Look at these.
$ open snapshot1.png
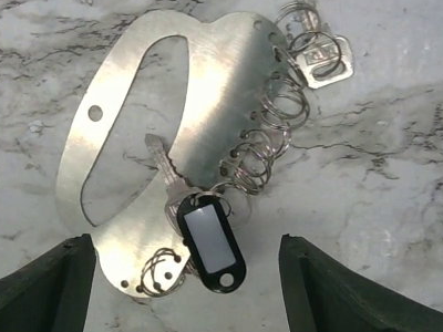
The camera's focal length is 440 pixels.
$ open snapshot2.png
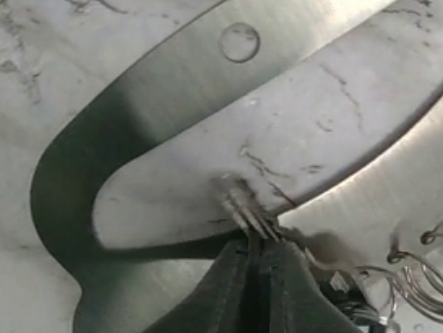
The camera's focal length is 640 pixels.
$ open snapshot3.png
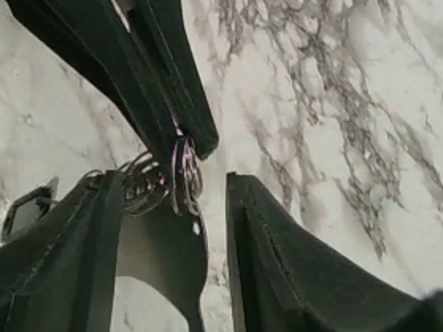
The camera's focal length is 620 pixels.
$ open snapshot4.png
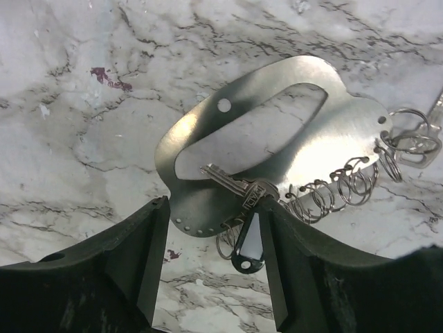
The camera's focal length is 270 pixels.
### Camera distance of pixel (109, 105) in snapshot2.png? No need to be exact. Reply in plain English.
The estimated depth of pixel (109, 105) in snapshot2.png from the camera is 13 cm.

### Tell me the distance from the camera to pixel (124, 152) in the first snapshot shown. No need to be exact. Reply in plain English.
Measured from the camera, pixel (124, 152) in the first snapshot shown is 22 cm away.

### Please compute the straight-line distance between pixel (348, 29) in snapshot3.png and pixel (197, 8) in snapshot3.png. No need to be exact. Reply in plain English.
Going straight from pixel (348, 29) in snapshot3.png to pixel (197, 8) in snapshot3.png covers 16 cm.

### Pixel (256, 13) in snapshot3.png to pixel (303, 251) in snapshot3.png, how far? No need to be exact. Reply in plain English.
As the crow flies, pixel (256, 13) in snapshot3.png to pixel (303, 251) in snapshot3.png is 48 cm.

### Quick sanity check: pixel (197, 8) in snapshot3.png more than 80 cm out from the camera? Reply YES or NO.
NO.

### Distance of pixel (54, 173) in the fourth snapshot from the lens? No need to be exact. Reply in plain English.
The distance between the camera and pixel (54, 173) in the fourth snapshot comes out to 19 cm.

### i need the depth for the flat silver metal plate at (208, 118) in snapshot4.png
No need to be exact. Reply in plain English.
The depth of the flat silver metal plate at (208, 118) in snapshot4.png is 16 cm.

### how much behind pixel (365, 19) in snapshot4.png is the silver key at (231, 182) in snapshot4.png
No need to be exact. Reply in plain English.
The extra depth of the silver key at (231, 182) in snapshot4.png over pixel (365, 19) in snapshot4.png is 4 cm.

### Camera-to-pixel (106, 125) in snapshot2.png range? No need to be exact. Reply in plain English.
The image puts pixel (106, 125) in snapshot2.png at a depth of 14 cm.

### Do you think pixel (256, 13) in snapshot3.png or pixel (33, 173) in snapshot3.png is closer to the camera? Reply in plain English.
Between pixel (256, 13) in snapshot3.png and pixel (33, 173) in snapshot3.png, the one closer to the camera is pixel (33, 173) in snapshot3.png.

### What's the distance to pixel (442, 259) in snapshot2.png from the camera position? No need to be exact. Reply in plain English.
The range from the camera to pixel (442, 259) in snapshot2.png is 17 cm.

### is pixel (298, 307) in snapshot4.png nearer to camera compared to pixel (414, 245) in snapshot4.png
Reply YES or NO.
YES.

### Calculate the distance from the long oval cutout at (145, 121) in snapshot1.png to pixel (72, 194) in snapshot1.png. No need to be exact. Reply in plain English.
A straight line from the long oval cutout at (145, 121) in snapshot1.png to pixel (72, 194) in snapshot1.png would be 5 cm long.

